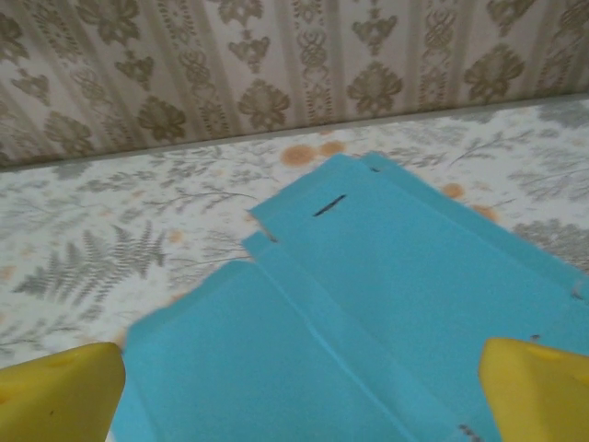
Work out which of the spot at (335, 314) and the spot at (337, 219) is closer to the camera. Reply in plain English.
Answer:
The spot at (335, 314) is the nearer one.
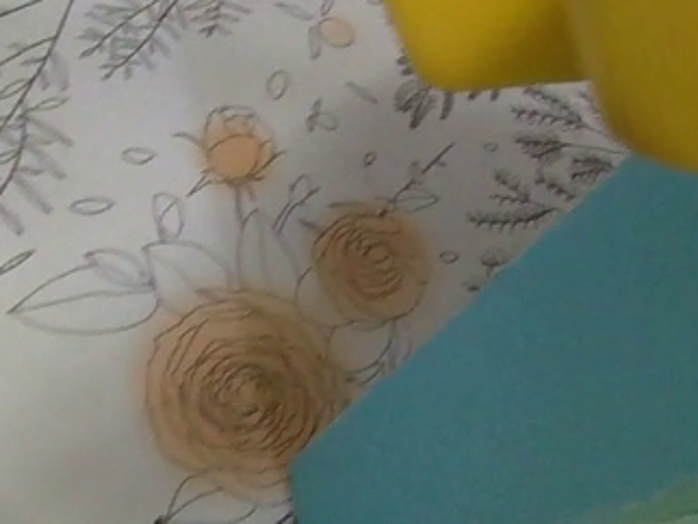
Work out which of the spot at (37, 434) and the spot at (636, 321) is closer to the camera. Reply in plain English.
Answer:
The spot at (636, 321) is the nearer one.
